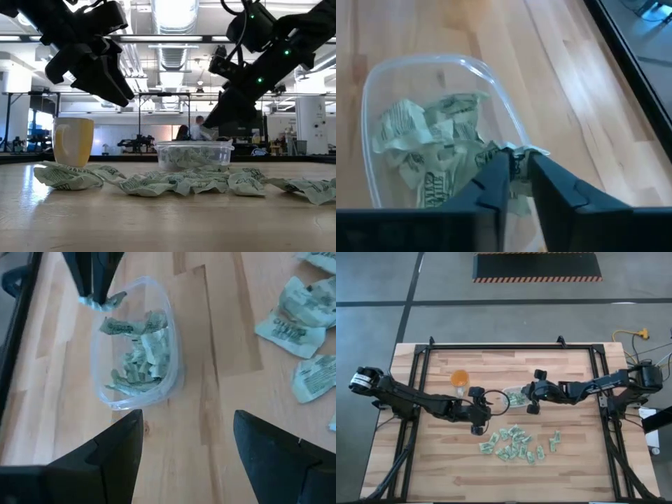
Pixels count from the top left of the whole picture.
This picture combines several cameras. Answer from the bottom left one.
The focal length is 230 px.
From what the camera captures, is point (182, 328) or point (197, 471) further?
point (182, 328)

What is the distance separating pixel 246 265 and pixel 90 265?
0.167 m

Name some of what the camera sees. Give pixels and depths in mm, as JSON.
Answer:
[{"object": "tub", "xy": [139, 350], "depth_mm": 227}]

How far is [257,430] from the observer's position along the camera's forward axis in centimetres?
8.2

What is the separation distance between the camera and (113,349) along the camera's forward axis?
11.88 inches

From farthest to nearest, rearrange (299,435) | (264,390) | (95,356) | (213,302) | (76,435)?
(95,356) → (76,435) → (213,302) → (264,390) → (299,435)

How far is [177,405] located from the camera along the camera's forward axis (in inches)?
9.23

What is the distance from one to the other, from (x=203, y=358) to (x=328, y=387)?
4.45 inches

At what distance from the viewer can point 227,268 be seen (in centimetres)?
26.5

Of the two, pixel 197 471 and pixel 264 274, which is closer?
pixel 197 471

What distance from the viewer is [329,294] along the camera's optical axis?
19.5cm

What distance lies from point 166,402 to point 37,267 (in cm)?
44.2

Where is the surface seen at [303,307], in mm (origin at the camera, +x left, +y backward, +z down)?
(-121, -201, -63)

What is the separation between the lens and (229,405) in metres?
0.211

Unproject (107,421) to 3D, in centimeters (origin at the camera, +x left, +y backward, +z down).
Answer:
(7.1, -26.7, 5.1)

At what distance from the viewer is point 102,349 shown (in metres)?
0.312

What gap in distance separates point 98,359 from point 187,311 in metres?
0.136

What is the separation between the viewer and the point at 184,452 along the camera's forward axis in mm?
214
